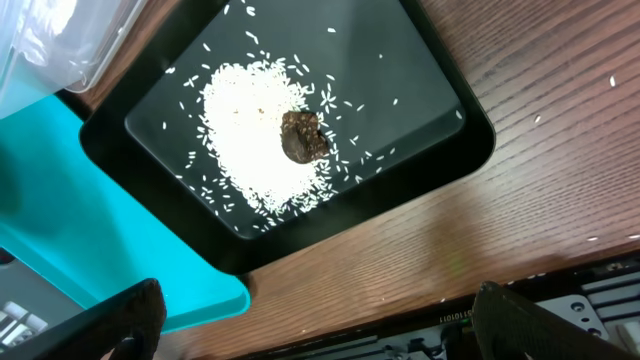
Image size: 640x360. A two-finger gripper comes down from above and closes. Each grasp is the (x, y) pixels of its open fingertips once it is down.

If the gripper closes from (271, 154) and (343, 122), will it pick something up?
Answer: Yes

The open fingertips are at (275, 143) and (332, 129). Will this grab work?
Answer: Yes

